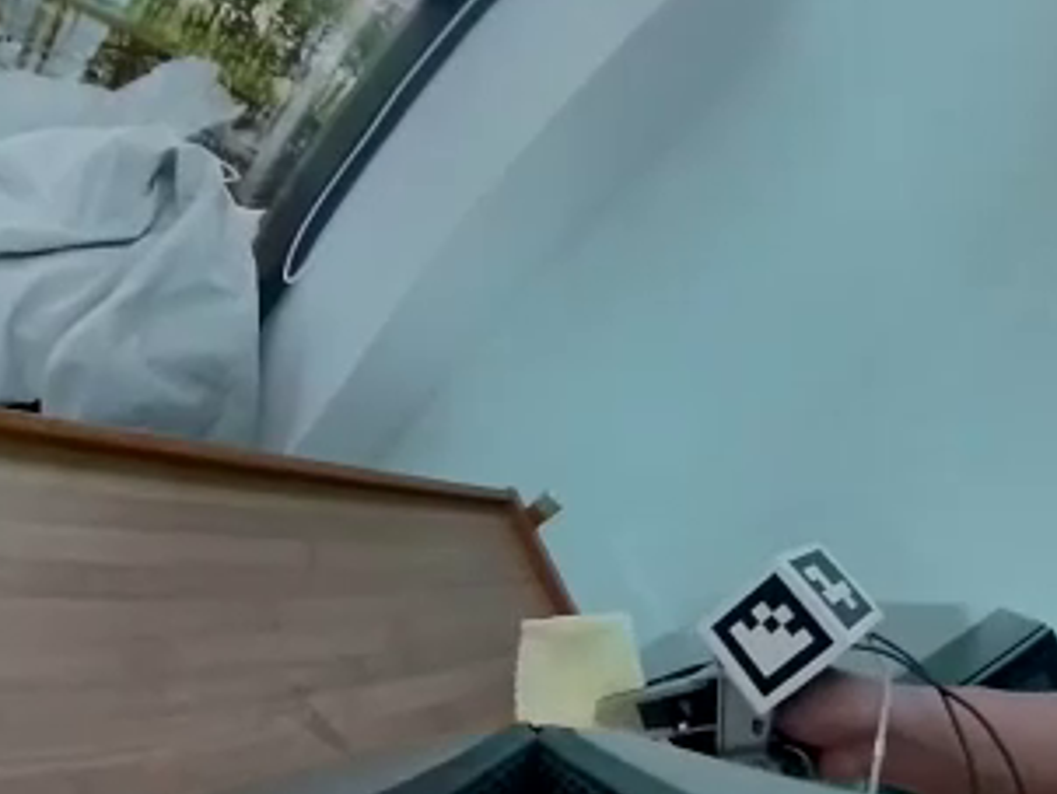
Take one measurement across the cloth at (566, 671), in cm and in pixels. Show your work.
Actual span ≈ 9.5 cm
Edge pixels: (516, 671), (642, 671)
Span in pixels = 642 - 516 = 126 px
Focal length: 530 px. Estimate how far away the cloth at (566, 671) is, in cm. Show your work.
Depth = focal length × actual span / span in pixels = 530 × 9.5 / 126 = 40.0 cm
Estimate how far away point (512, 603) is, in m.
0.442
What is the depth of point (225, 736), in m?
0.224
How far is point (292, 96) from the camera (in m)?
0.685
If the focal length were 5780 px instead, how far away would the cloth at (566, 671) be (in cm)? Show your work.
Depth = focal length × actual span / span in pixels = 5780 × 9.5 / 126 = 435.8 cm
